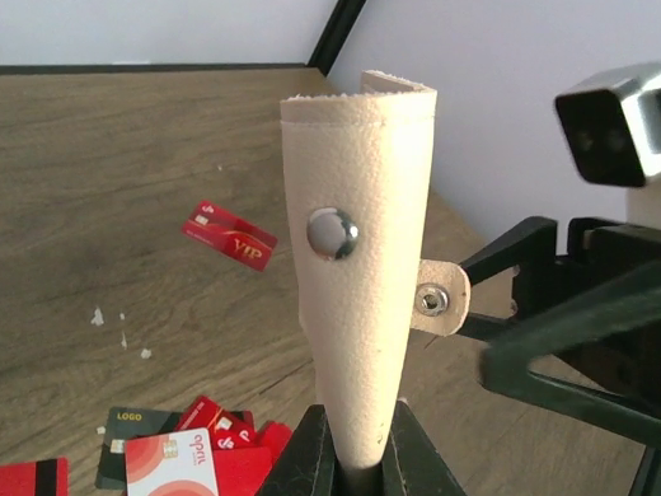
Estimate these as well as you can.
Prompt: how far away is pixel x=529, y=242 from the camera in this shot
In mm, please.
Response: 223

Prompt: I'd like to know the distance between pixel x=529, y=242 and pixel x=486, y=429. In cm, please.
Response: 31.4

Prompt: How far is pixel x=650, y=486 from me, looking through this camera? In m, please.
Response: 0.519

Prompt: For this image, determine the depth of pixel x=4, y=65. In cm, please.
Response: 53.7

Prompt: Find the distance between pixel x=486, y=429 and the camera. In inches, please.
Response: 18.7

